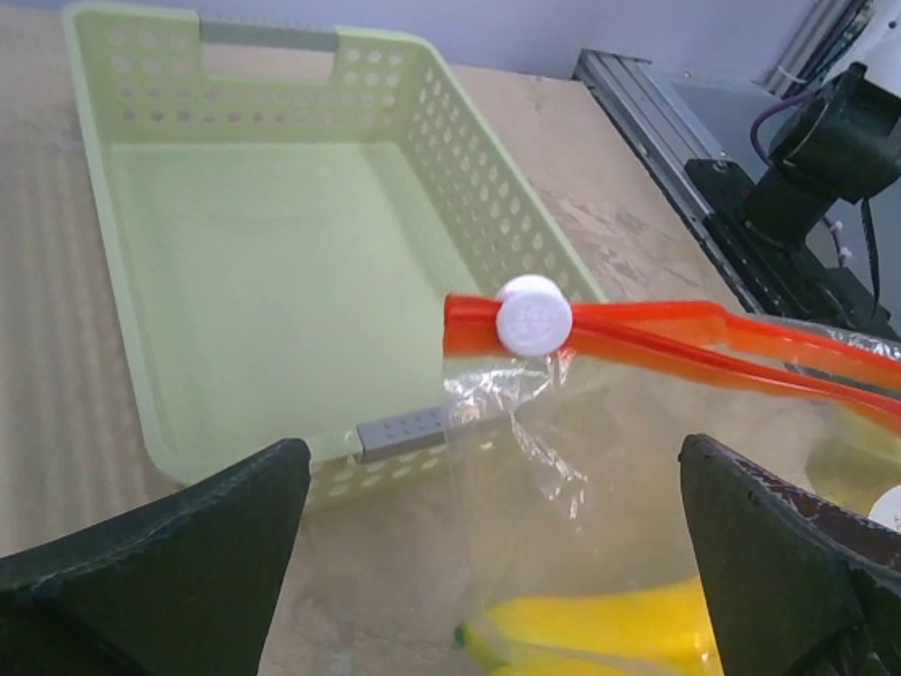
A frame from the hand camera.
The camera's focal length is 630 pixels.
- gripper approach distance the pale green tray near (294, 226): 24 centimeters
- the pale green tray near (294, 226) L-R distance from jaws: 14 centimeters left
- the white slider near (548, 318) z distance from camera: 17 centimeters
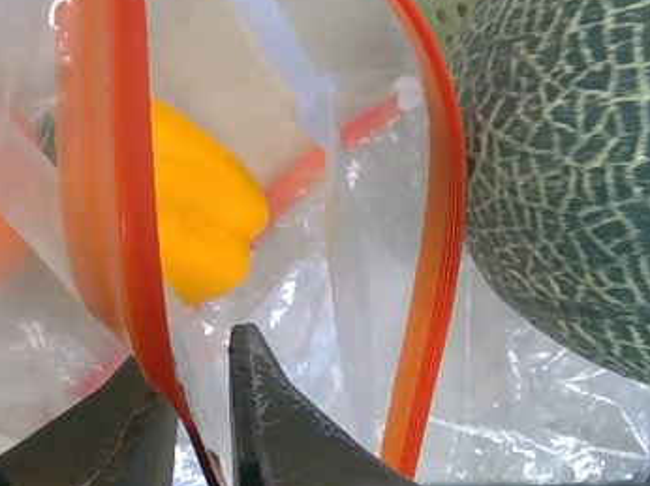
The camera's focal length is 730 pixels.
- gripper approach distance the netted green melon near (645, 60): 4 centimeters
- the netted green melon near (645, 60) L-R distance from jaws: 9 centimeters right
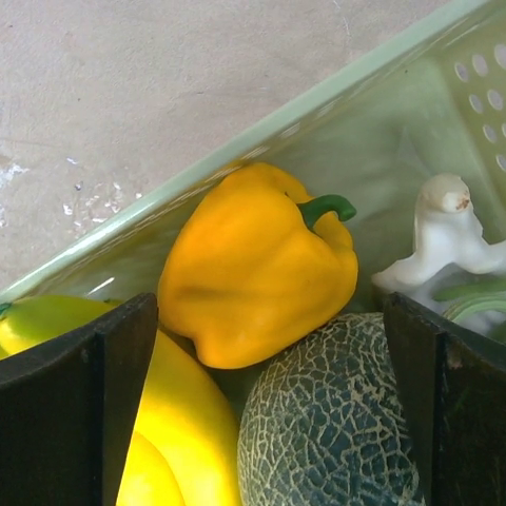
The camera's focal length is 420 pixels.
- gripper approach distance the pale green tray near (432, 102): 10 centimeters
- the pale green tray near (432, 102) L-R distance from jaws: 8 centimeters right
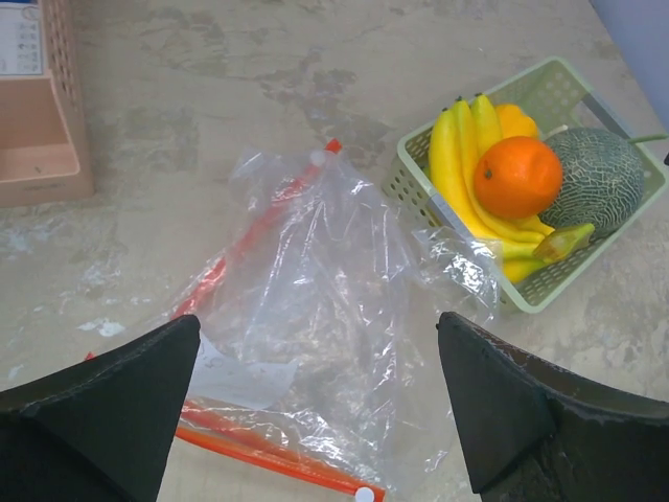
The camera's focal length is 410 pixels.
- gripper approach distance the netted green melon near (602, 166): 24 centimeters
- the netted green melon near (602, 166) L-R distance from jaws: 26 centimeters right
